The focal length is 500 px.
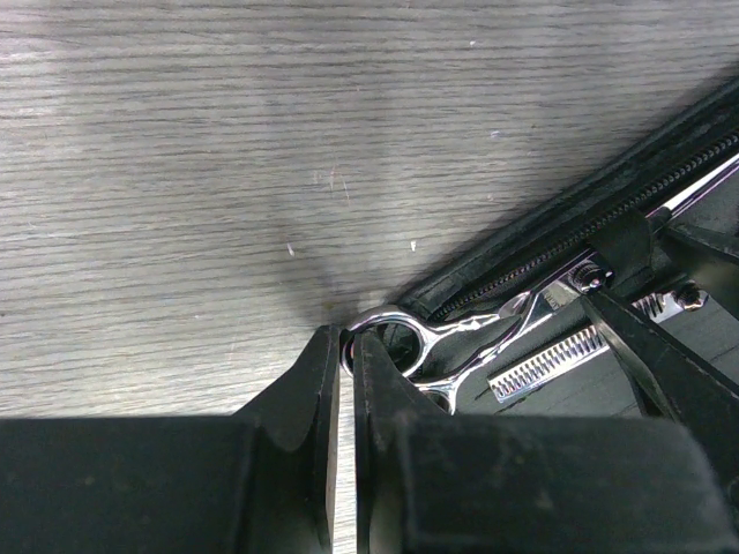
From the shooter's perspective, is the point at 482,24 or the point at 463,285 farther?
the point at 463,285

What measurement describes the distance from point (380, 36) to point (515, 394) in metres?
0.13

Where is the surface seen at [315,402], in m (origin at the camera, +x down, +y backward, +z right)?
(0.022, -0.089, -0.010)

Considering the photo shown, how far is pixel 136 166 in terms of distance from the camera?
4.41 inches

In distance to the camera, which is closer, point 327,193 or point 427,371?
point 327,193

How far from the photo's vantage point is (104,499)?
0.03 m

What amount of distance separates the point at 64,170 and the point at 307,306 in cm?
7.0

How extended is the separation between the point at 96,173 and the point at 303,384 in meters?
0.07

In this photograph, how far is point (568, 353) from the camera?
0.17 meters

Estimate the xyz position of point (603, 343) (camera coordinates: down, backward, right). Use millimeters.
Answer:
(23, -176, 81)

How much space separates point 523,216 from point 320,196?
6.0 cm

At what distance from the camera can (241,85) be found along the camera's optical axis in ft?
0.36

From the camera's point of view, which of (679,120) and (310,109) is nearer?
(310,109)

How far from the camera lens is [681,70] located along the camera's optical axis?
13.3cm

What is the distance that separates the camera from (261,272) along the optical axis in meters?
0.14

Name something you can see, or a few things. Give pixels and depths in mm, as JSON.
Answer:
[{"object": "table", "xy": [151, 231], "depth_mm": 121}]

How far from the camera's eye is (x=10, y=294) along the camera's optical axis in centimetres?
12.1

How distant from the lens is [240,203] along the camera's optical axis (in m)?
0.12
